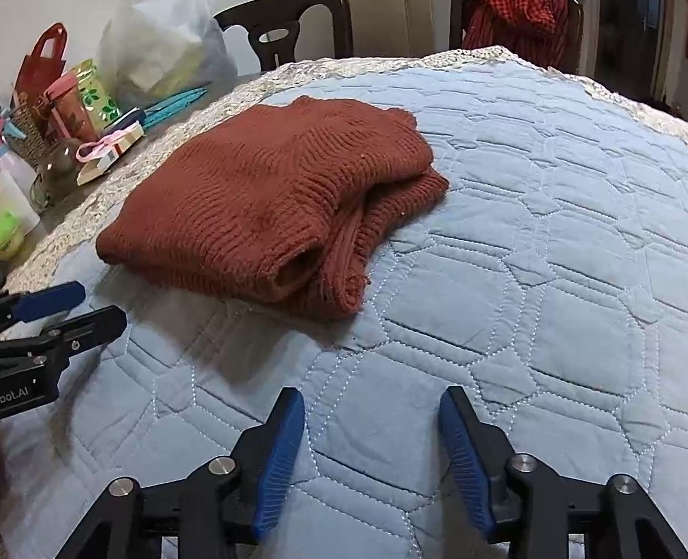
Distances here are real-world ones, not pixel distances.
distance from the spot at pixel column 298, row 95 to the spot at pixel column 295, row 478 is roughly 41.0 cm
The spot at pixel column 295, row 478 appears at a camera distance of 10.5 cm.
The photo places the spot at pixel column 210, row 450 at a depth of 11.6 cm.
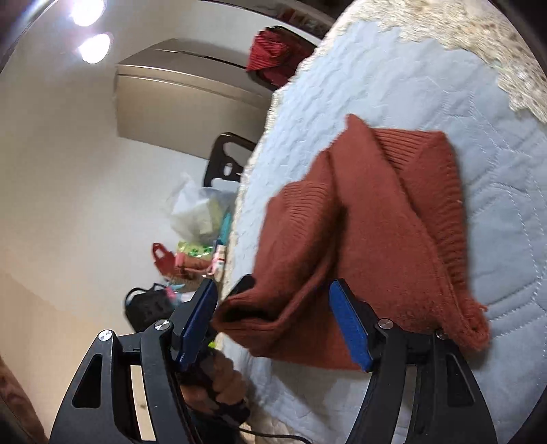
distance from the spot at pixel column 131, row 85 to the spot at pixel column 158, row 228 is roughly 92.8 cm
The spot at pixel column 158, row 228 appears at a camera distance of 106.6 cm.
The photo places the spot at pixel column 417, row 136 at a depth of 10.0 cm.
